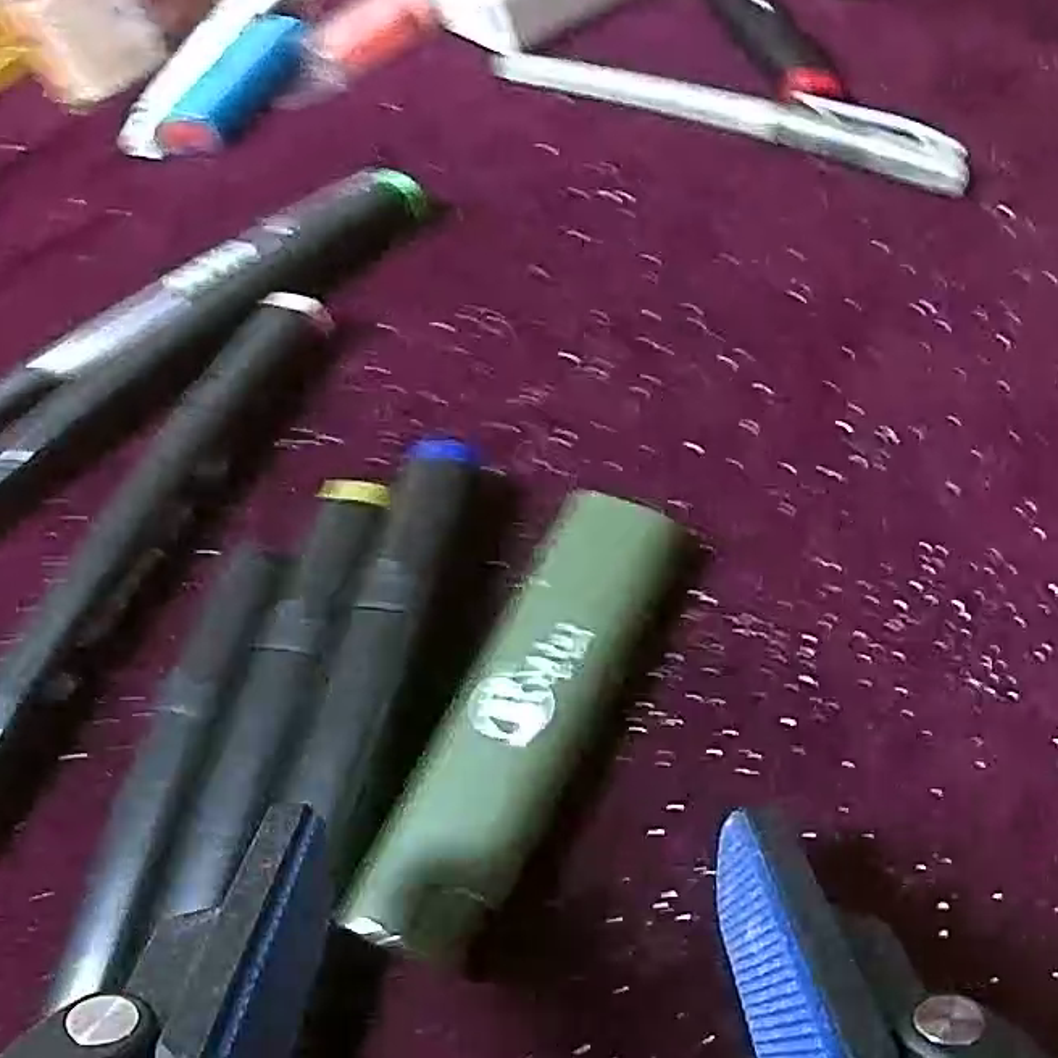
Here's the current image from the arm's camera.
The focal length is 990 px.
A ruler laid along the green case would read about 3.1 in.
The green case has a width of 0.8 in.
